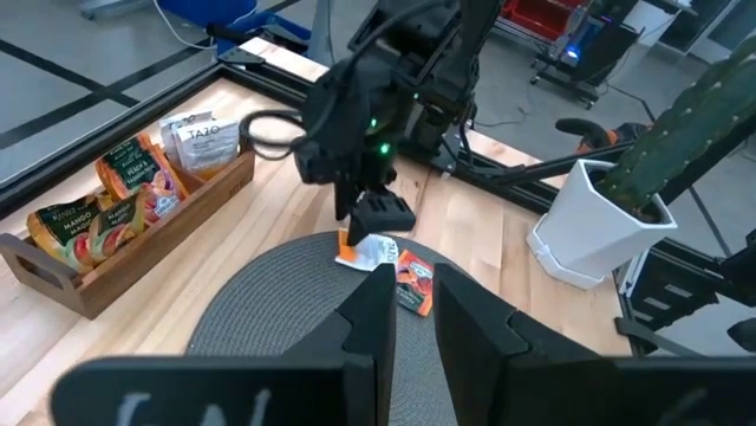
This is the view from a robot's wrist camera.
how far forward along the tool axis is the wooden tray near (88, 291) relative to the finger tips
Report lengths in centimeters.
17.9 centimeters more.
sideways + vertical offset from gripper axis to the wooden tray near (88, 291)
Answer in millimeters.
Move the gripper 257 millimeters left and 112 millimeters down.
